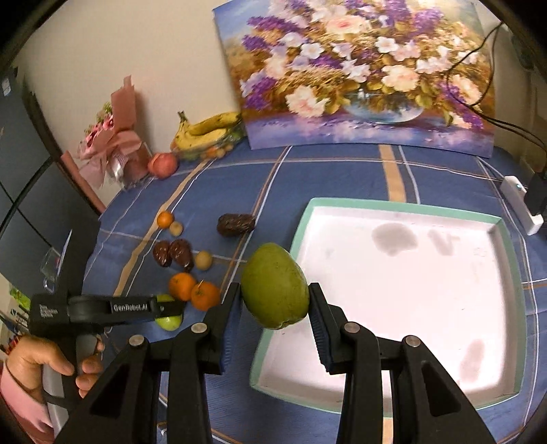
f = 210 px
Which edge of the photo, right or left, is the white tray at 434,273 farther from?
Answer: Left.
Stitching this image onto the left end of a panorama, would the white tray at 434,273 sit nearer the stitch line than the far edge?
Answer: Yes.
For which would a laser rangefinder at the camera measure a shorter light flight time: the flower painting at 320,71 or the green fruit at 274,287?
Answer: The green fruit.
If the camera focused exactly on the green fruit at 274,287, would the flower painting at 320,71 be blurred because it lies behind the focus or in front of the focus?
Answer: Behind the focus.
